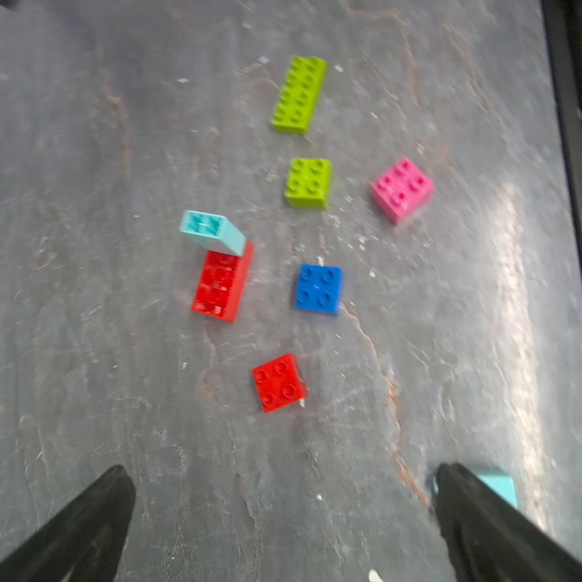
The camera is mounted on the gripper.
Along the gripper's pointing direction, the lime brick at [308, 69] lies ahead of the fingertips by 11.1 inches.
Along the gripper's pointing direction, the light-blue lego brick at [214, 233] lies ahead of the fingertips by 6.4 inches.
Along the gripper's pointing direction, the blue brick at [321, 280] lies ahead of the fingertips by 6.2 inches.
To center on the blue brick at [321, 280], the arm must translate right.
